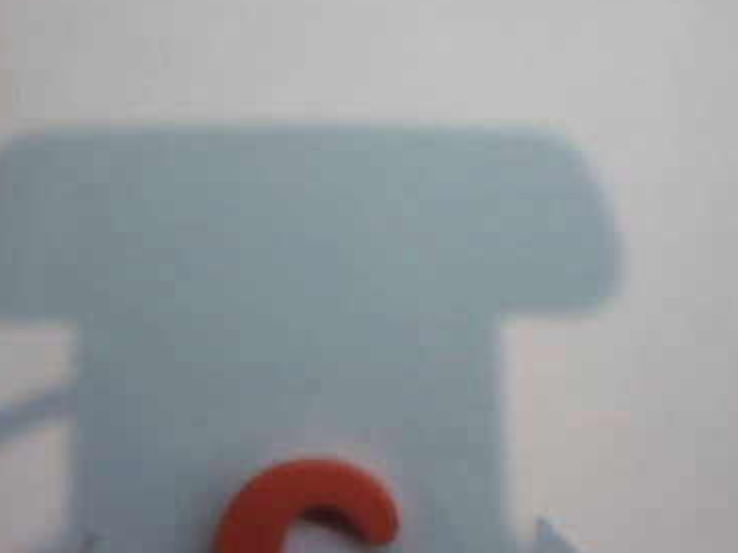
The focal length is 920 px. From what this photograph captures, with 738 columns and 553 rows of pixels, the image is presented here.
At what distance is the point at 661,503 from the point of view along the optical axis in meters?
0.120

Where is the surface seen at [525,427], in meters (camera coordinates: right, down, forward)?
(0.020, 0.020, 0.120)

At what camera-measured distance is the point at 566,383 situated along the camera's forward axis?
121mm

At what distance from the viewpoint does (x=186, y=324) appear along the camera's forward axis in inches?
4.76

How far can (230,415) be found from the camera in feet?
0.393

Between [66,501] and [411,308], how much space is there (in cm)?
4.9

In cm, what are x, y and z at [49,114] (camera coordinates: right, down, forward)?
(-4.2, -2.1, 12.3)

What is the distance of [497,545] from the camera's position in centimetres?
11.9

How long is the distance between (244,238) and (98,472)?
0.034 meters

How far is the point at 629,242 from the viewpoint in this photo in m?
0.123

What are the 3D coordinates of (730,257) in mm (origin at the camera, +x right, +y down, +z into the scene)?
(49, -3, 123)

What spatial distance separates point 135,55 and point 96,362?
4.1cm

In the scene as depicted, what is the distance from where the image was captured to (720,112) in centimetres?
12.5

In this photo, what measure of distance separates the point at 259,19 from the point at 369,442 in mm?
58

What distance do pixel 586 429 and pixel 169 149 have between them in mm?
66

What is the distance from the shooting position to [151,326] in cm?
12.1

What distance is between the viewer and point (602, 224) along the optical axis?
0.403 feet
